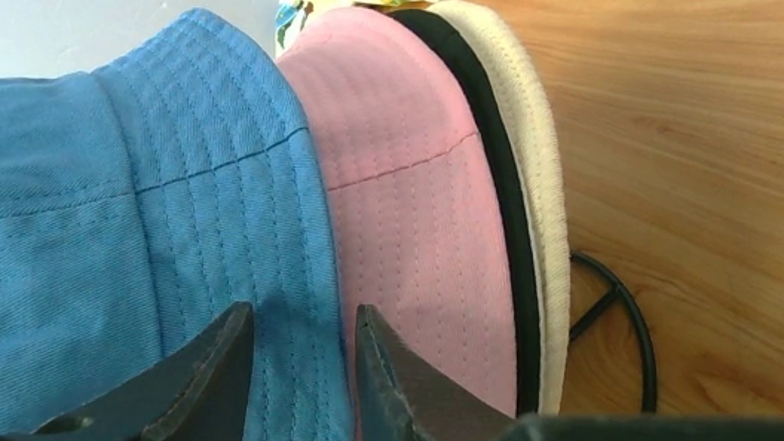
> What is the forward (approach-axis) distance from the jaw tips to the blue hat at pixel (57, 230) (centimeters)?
1.4 cm ahead.
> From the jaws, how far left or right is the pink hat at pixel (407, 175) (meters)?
Just about 0.029 m to the right.
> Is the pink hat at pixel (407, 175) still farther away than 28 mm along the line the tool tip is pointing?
Yes.
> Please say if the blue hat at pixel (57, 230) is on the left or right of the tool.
Left, no doubt.
